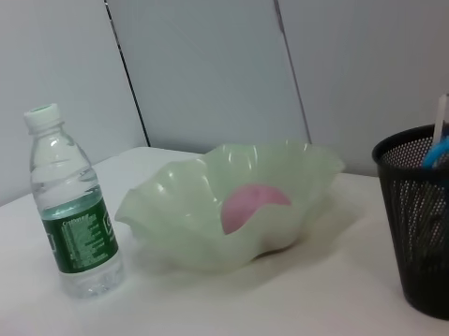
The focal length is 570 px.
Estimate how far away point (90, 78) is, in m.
0.959
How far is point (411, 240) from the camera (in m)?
0.357
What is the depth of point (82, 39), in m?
0.949
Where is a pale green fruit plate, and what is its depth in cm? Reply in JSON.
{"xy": [171, 211], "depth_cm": 59.9}
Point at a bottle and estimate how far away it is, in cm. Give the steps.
Location: (67, 190)
Endpoints: (39, 107), (100, 293)
Size in pixels = √((100 - 39)² + (293 - 107)²) = 196 px
True size ≈ 17.7 cm
Distance from the camera = focal length · true size / size in pixels = 570 · 17.7 / 196 = 51.5 cm
